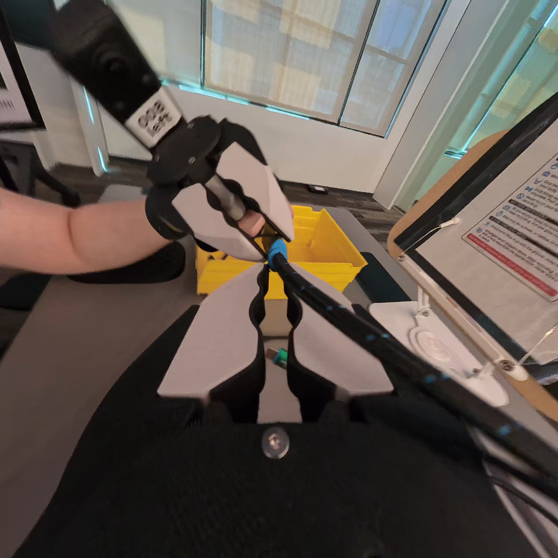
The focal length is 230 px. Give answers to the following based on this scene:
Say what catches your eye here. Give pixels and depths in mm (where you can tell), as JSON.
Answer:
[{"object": "blue collar", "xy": [274, 250], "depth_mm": 140}, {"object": "cable", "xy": [362, 329]}, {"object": "grey table", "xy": [90, 347], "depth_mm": 312}, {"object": "framed sign", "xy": [498, 241], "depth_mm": 305}, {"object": "yellow bin", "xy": [332, 259]}]

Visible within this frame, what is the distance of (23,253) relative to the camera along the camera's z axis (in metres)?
0.30

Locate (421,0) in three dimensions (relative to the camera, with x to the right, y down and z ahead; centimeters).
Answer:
(137.0, -268.3, 225.5)

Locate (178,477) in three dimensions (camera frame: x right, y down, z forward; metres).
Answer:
(-0.019, 0.038, 0.045)

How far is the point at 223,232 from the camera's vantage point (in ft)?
0.50

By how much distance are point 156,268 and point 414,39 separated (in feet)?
11.81

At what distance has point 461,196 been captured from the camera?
35.3 cm

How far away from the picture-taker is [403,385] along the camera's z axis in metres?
0.07

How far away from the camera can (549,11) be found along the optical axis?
2580 mm

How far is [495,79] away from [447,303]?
439.0cm

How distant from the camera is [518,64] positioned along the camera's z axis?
2864mm

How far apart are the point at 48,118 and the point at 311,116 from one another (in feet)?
7.98

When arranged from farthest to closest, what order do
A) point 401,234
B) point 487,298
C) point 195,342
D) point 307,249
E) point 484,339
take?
point 307,249, point 401,234, point 487,298, point 484,339, point 195,342

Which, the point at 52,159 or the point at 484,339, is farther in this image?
the point at 52,159

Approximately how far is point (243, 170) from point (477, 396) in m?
0.17

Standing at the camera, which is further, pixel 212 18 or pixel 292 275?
pixel 212 18

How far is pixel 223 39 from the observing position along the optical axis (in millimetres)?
2073

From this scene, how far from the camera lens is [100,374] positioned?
290 millimetres
